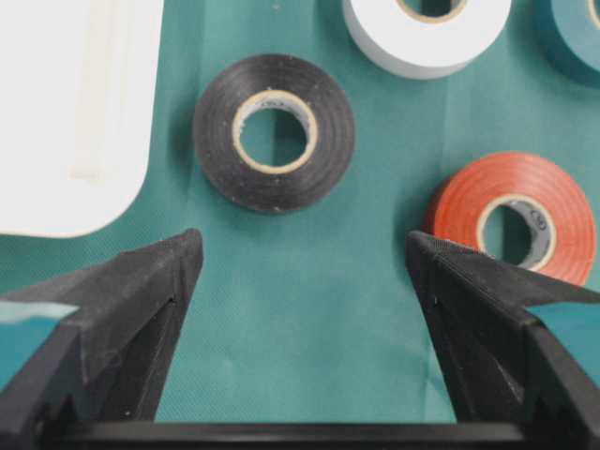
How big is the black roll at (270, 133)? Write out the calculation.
Real size ≈ 6.9 cm
Endpoints: (193, 133), (353, 133)
Apparent size = 353 - 193 = 160 px
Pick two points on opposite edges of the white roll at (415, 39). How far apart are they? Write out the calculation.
Real size ≈ 6.3 cm
Endpoints: (353, 39), (494, 39)
Apparent size = 494 - 353 = 141 px
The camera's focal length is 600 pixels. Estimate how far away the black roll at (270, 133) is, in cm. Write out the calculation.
Depth = focal length * real size / apparent size = 600 * 6.9 / 160 = 25.9 cm
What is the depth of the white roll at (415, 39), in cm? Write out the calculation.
Depth = focal length * real size / apparent size = 600 * 6.3 / 141 = 26.8 cm
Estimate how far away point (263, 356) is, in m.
0.266
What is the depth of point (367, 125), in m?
0.281
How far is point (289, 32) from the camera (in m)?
0.281
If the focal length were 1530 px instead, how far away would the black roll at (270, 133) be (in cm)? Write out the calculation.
Depth = focal length * real size / apparent size = 1530 * 6.9 / 160 = 66.0 cm
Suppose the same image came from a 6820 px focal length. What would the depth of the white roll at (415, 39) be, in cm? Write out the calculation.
Depth = focal length * real size / apparent size = 6820 * 6.3 / 141 = 304.7 cm
